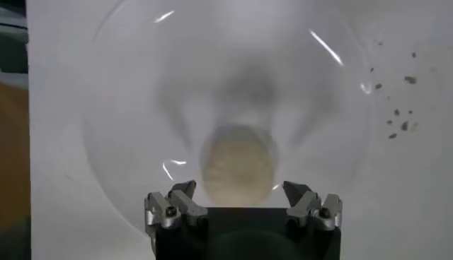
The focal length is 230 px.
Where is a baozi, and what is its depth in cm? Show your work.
Location: (238, 165)
Edges: (203, 166), (273, 166)
Size in the image = 273 - 203 = 70 px
Real size ≈ 8.2 cm
Depth = focal length × real size / size in the image = 230 × 8.2 / 70 = 26.9 cm
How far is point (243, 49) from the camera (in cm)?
26.1
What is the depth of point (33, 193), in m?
0.269
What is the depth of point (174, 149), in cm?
26.8
